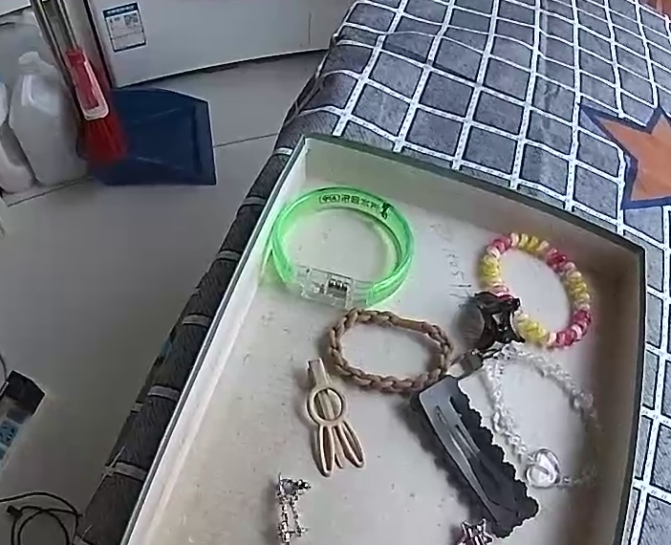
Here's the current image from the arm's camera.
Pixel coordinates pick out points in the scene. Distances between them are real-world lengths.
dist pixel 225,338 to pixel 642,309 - 22.5 centimetres
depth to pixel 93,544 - 23.6 centimetres
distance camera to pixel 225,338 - 28.1 centimetres
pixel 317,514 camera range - 25.1 centimetres
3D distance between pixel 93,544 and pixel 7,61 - 101.0 centimetres
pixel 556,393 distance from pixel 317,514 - 14.3 centimetres
